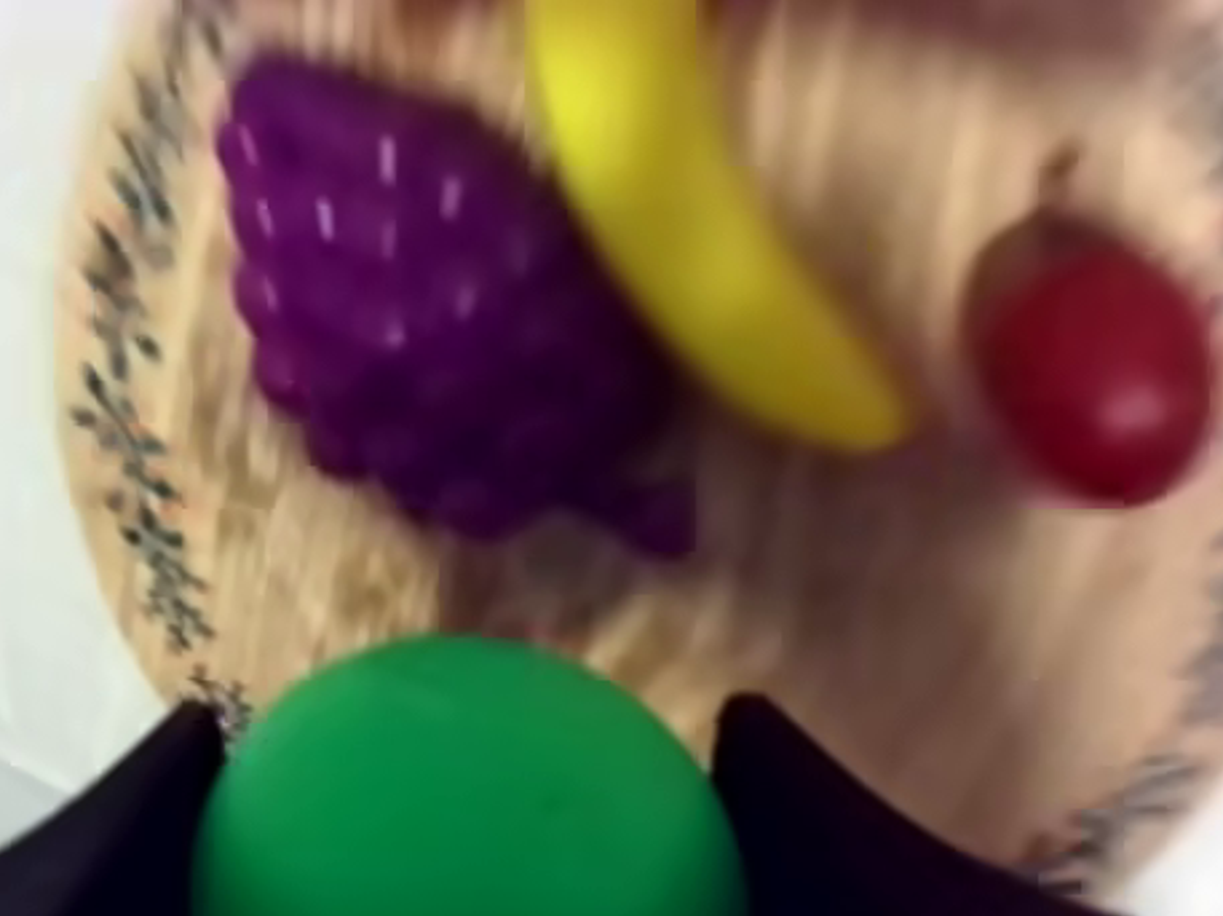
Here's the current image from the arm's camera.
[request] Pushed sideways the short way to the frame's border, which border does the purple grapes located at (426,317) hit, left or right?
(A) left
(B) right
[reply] (A)
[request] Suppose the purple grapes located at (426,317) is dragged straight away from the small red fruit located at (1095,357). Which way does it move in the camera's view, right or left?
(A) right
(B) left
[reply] (B)
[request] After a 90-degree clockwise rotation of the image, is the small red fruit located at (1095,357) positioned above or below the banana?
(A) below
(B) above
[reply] (A)
